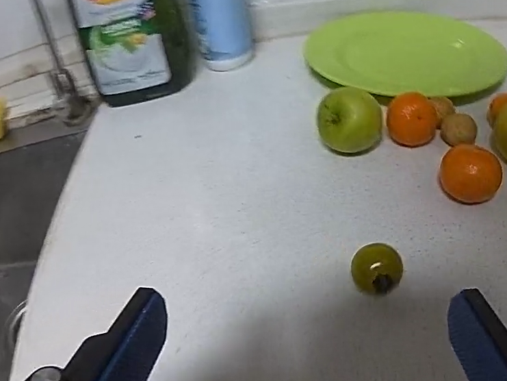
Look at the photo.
Is the green apple @ (x=347, y=116) more than 3 centimetres in width?
[a] No
[b] Yes
-> b
On screen, must the green plate @ (x=386, y=54) move down or up to reach the green apple @ (x=347, y=116)?
[a] down
[b] up
-> a
The green apple @ (x=347, y=116) stays put; to reach it, must the green plate @ (x=386, y=54) move farther from the camera or closer to it?
[a] closer
[b] farther
-> a
